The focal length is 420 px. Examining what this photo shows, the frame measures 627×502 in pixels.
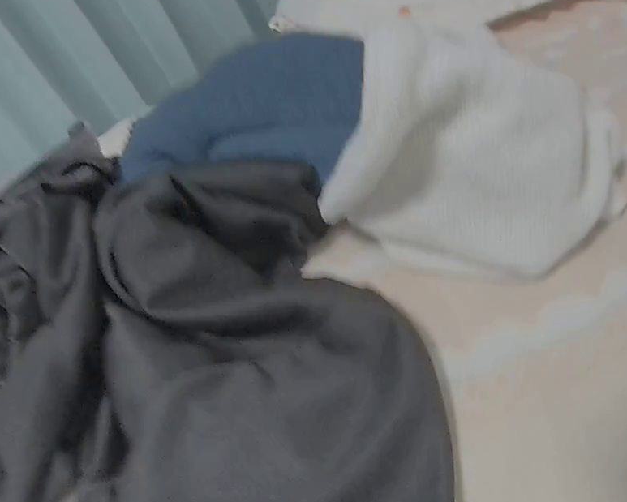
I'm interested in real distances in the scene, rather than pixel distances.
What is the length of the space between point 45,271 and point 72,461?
0.10m

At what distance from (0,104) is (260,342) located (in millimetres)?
1489

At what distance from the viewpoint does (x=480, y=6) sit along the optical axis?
41.8 centimetres

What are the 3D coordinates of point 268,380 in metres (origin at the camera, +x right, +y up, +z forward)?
(-0.016, -0.047, 0.147)

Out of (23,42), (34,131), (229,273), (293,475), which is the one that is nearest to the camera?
(293,475)

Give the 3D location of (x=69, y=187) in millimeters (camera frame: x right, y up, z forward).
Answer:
(-164, 51, 264)

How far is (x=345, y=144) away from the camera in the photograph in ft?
0.61

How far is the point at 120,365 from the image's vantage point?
6.59 inches

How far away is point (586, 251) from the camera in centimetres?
16.7

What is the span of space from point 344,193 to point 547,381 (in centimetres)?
10.7

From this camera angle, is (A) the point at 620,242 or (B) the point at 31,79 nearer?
(A) the point at 620,242

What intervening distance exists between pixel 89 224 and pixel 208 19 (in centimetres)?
121.2

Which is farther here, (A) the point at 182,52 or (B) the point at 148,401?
(A) the point at 182,52

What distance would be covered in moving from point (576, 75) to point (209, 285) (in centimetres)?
31.1

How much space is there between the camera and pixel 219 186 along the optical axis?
0.20 m

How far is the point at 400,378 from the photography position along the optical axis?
0.438 ft

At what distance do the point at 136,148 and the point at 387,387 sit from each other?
243 mm

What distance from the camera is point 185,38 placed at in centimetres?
120.7

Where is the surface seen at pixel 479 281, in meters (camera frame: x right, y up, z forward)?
(0.071, -0.011, 0.176)

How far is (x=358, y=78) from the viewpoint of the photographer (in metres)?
0.17

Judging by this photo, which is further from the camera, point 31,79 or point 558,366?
point 31,79

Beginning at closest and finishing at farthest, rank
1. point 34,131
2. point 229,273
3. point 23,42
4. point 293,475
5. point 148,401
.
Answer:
point 293,475 → point 148,401 → point 229,273 → point 23,42 → point 34,131

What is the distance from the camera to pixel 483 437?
122 mm
